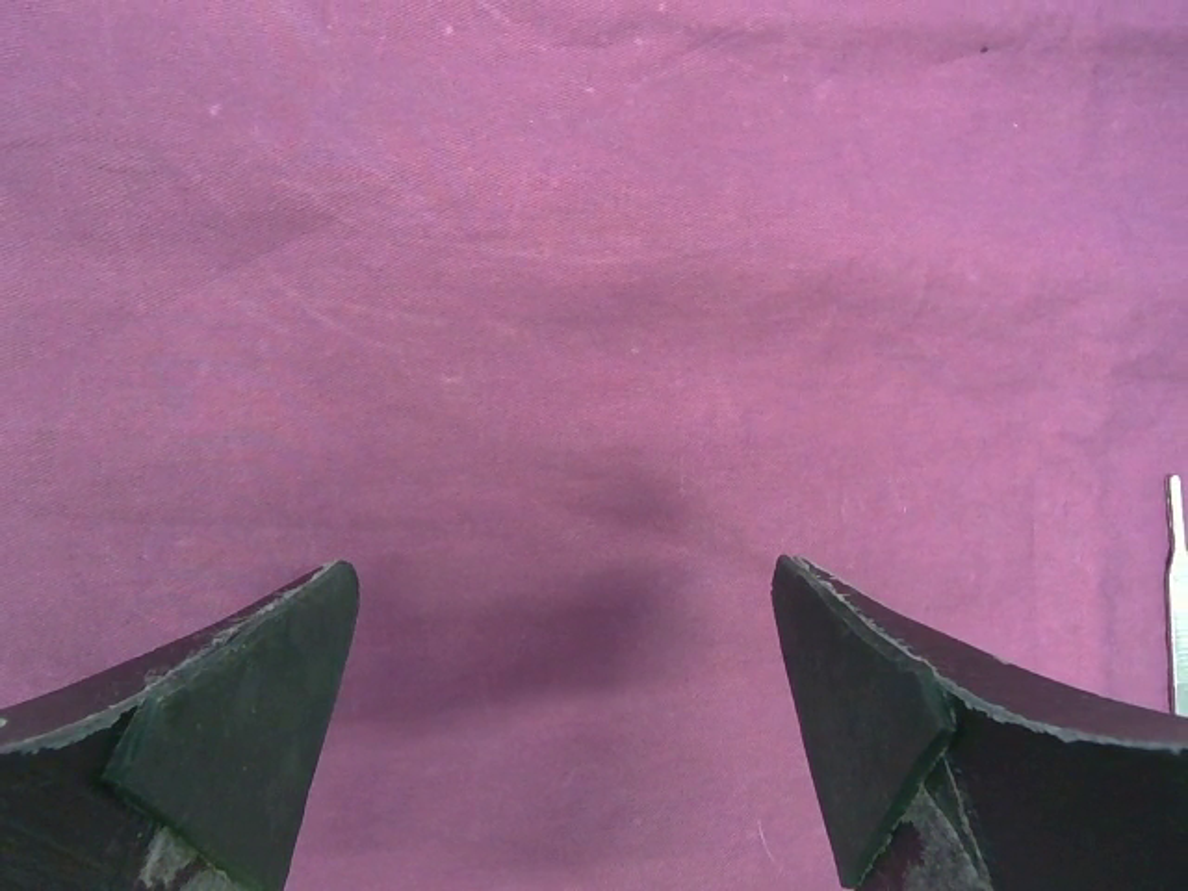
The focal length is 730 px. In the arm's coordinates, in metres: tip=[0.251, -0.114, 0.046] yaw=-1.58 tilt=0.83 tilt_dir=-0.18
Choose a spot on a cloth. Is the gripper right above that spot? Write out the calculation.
Cloth: at (554, 314)
Spot straight below the gripper: (547, 545)
Offset right in the picture ≈ 0.001 m
Offset up in the picture ≈ 0.057 m
Picture right, in the arm's axes = (cos(yaw), sin(yaw)) = (cos(-1.58), sin(-1.58)) = (-0.009, -1.000)
Picture up, in the arm's axes = (-sin(yaw), cos(yaw)) = (1.000, -0.009)
Move = offset right * picture right + offset up * picture up = 0.001 * (-0.009, -1.000) + 0.057 * (1.000, -0.009) = (0.057, -0.002) m
New position = tip + move = (0.251, -0.114) + (0.057, -0.002) = (0.308, -0.116) m
Distance to move = sqrt(0.057^2 + (-0.002)^2) = 0.057 m
Lined up (within 0.02 m)? 0.057 >= 0.02, so no
